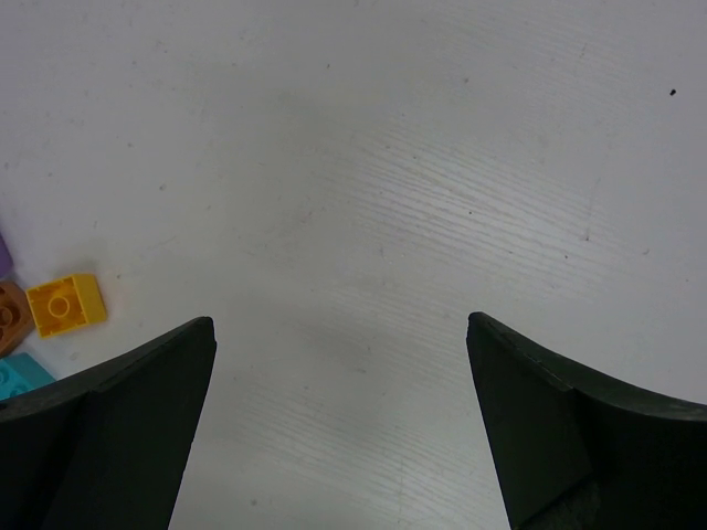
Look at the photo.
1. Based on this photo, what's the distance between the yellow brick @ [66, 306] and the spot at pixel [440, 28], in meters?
0.288 meters
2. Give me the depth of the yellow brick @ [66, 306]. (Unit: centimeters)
26.5 centimeters
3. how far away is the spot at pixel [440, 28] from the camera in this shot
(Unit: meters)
0.271 meters
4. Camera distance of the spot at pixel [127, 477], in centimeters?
9.3 centimeters
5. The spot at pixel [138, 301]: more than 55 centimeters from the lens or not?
No
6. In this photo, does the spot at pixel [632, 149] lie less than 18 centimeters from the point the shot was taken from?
No
